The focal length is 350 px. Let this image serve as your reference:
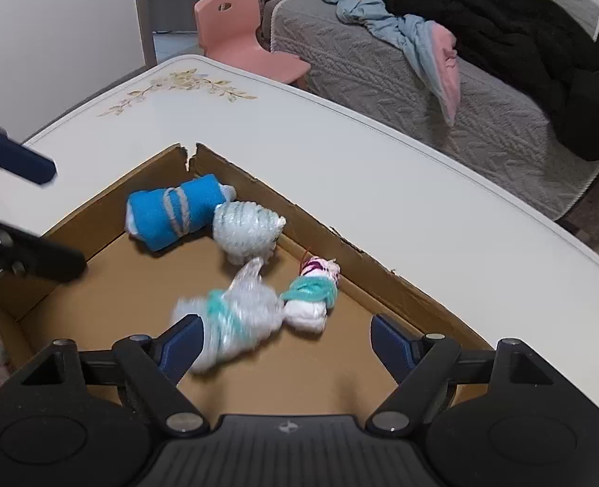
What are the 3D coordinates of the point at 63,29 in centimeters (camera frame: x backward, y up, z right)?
(-84.5, 75.6, -82.8)

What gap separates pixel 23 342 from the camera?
0.209 m

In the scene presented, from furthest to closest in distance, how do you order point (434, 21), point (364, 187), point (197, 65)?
point (434, 21) → point (197, 65) → point (364, 187)

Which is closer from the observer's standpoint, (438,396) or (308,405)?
(438,396)

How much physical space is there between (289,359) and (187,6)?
1796 mm

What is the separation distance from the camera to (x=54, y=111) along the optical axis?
1.029 meters

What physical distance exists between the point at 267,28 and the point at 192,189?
1049mm

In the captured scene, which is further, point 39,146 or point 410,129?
point 410,129

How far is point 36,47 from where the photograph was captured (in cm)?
80.1

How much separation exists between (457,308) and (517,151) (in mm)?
878

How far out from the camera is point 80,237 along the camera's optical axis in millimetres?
254

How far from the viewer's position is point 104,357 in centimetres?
8.8

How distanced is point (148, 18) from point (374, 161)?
50.95 inches

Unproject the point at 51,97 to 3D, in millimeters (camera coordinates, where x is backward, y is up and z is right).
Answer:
(-980, 547, -922)

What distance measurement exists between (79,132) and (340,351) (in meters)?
0.428

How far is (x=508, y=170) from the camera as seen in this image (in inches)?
37.46

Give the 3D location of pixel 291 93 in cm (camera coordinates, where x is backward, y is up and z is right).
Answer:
(-45.5, 20.9, -1.1)

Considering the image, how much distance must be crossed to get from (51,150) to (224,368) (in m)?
0.376

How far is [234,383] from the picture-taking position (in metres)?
0.221

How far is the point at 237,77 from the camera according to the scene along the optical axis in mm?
482

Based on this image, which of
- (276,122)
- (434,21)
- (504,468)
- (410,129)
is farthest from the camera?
(410,129)

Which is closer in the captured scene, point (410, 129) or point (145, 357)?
point (145, 357)

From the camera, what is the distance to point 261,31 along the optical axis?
3.478 ft
